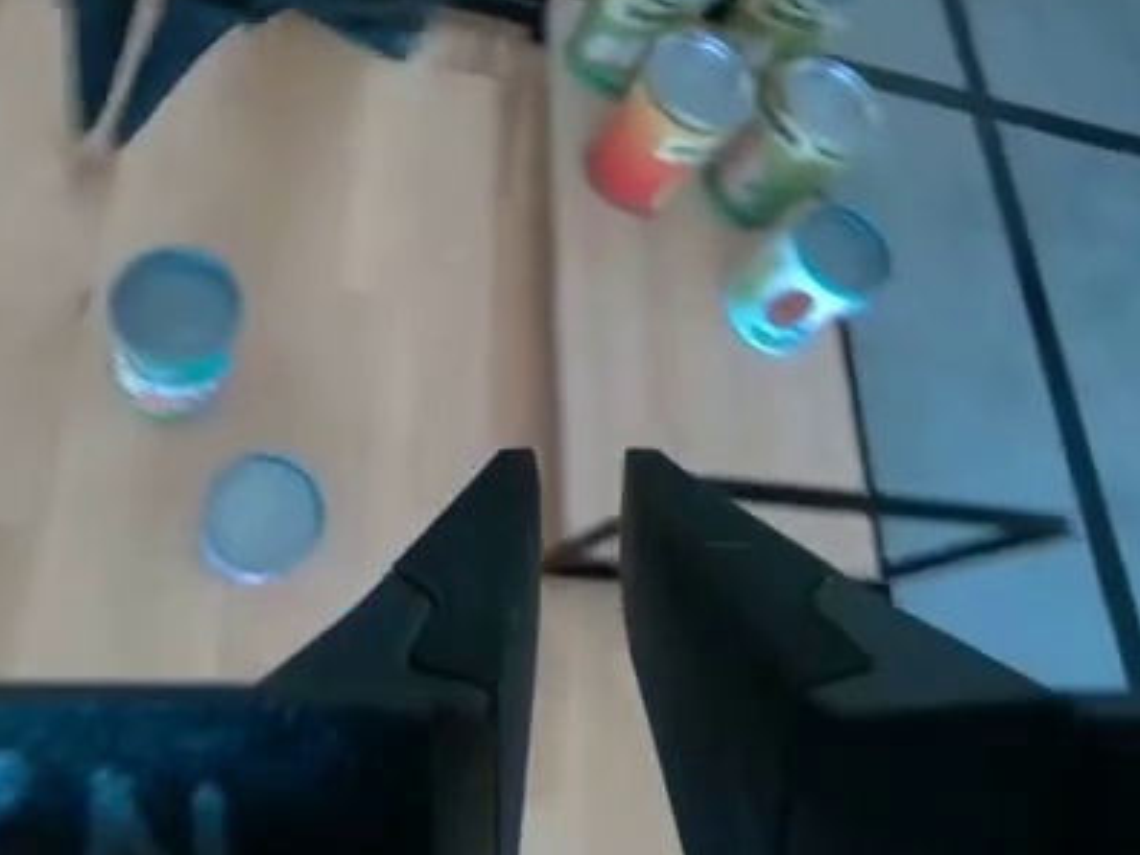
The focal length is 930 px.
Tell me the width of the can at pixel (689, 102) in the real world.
It's about 60mm across.
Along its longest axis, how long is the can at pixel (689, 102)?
It's 117mm long.
